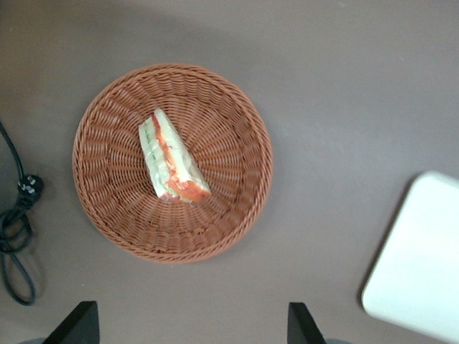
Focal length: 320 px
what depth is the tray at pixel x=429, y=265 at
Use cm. About 55.9cm
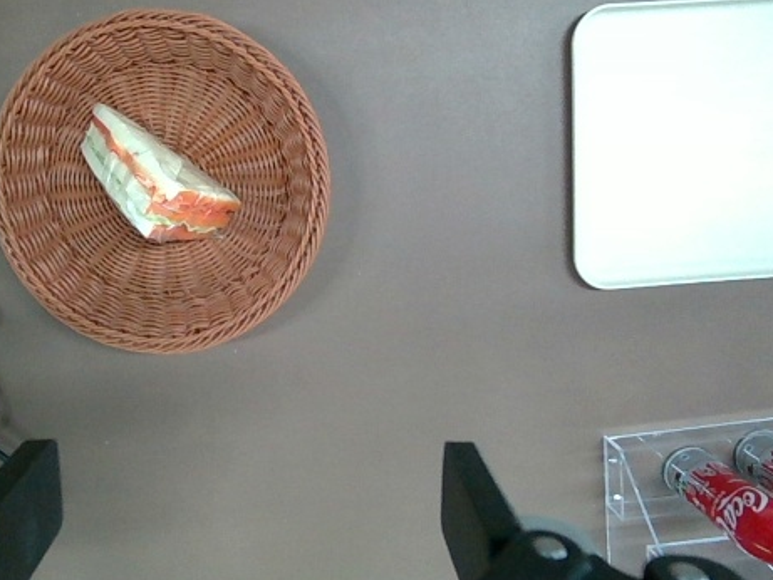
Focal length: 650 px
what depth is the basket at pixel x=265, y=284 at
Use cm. About 58.0cm
